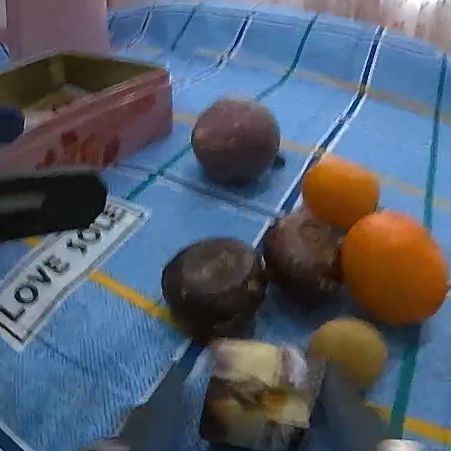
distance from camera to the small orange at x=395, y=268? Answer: approximately 0.140 m
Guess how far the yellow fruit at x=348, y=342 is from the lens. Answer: approximately 0.127 m
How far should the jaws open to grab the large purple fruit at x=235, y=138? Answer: approximately 0.047 m
